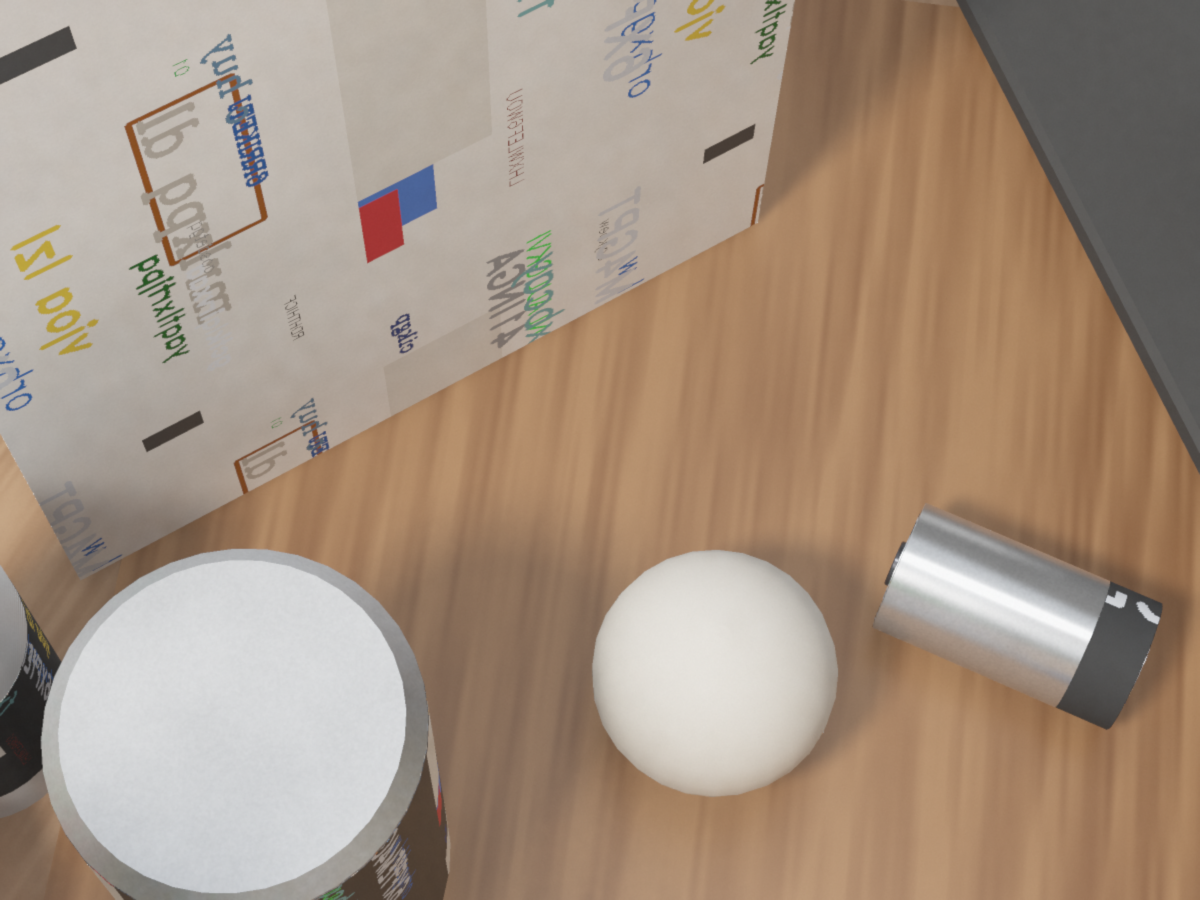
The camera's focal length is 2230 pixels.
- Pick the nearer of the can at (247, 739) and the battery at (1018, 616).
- The can
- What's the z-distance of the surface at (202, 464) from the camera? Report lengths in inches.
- 21.1 in
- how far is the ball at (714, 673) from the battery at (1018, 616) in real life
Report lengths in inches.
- 3.1 in
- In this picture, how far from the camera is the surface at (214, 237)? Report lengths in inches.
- 17.9 in
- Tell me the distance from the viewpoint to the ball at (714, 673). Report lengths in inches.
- 19.2 in
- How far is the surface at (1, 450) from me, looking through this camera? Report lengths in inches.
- 22.4 in
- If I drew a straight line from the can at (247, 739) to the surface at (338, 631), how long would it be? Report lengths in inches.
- 1.1 in
